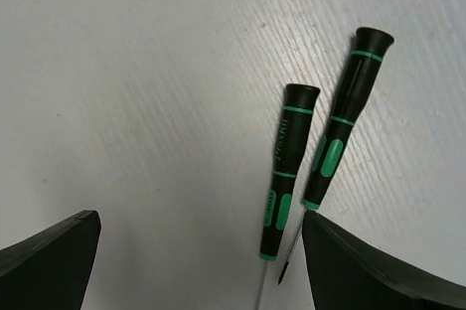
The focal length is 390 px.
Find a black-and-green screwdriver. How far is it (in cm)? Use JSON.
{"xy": [371, 43], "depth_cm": 19.6}
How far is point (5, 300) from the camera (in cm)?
8.5
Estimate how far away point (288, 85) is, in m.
0.208
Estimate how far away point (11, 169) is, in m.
0.240
